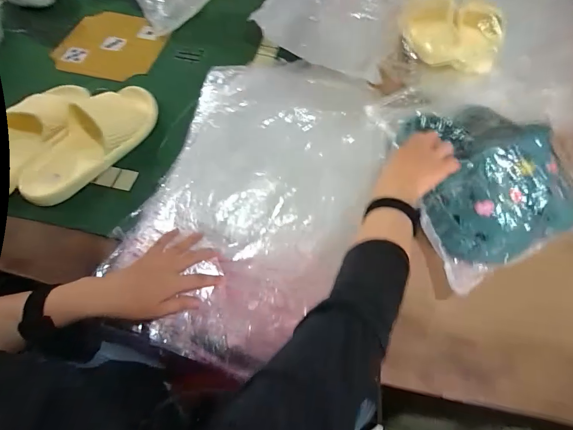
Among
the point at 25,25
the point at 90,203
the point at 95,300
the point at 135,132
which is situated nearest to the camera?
the point at 95,300

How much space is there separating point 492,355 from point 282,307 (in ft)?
0.98

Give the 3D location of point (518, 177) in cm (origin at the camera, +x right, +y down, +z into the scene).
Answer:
(32.5, -5.3, 48.8)

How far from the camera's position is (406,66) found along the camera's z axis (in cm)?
68.9

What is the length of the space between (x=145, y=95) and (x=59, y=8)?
36.9 cm

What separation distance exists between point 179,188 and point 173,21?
0.47m

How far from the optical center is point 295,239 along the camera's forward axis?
0.50 meters

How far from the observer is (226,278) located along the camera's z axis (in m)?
0.49

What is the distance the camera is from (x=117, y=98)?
2.022 feet

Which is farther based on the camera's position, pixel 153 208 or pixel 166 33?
pixel 166 33

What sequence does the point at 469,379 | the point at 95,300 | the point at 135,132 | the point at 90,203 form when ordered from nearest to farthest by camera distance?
the point at 95,300 < the point at 469,379 < the point at 90,203 < the point at 135,132

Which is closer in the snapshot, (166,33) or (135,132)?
(135,132)

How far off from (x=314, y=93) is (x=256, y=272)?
1.076 feet

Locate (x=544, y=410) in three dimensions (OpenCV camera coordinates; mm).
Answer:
(325, 247, 440)

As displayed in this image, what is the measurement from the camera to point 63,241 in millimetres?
509

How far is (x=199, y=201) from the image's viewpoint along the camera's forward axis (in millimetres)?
520

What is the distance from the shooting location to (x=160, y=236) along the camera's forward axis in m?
0.49

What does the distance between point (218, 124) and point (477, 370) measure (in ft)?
1.71

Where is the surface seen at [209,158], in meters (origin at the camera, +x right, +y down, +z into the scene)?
(-0.121, -0.088, 0.549)

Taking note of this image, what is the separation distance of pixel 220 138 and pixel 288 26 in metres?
0.39

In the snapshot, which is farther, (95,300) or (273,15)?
(273,15)

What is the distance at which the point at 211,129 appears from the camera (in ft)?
1.85

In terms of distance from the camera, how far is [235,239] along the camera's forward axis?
50.5 cm
